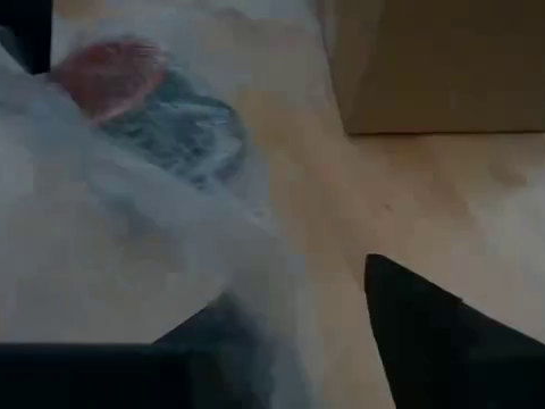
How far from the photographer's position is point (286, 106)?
15.50 inches

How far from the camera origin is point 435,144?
0.373m

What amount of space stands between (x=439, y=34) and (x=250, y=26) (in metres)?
0.261

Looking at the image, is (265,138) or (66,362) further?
(265,138)

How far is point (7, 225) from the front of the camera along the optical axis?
1.016 feet

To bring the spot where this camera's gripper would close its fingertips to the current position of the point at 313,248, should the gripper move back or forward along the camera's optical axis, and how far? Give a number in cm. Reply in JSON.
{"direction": "forward", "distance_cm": 19.9}

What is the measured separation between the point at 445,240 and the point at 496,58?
0.155 metres

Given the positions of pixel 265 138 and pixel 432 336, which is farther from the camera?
pixel 265 138

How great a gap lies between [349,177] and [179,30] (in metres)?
0.280

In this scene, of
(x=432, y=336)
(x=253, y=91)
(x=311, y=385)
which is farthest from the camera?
(x=253, y=91)

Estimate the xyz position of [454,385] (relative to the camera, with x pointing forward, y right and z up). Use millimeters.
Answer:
(59, 30, -30)

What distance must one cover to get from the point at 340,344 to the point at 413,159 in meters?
0.198

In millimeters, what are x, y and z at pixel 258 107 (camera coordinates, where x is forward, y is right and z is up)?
(391, -15, 103)

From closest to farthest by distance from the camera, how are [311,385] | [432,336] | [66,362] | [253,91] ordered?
1. [66,362]
2. [432,336]
3. [311,385]
4. [253,91]

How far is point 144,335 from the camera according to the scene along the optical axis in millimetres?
267

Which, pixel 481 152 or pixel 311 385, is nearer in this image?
pixel 311 385

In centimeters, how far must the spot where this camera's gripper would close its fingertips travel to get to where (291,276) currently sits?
19.0

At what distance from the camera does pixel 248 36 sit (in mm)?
447

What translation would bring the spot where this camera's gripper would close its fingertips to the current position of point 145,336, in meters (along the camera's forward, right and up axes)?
(0.158, -0.106, -0.076)

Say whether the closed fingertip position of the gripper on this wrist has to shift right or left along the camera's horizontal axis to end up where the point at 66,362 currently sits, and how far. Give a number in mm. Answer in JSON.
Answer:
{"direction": "left", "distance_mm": 34}

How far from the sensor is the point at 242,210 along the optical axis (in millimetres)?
324

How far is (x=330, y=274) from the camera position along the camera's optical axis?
0.971 ft

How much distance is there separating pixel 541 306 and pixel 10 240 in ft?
1.421

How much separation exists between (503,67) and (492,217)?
13.1 cm

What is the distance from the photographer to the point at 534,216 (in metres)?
0.333

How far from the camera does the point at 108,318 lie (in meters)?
0.273

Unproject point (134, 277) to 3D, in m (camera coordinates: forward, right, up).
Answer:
(0.290, -0.107, -0.057)
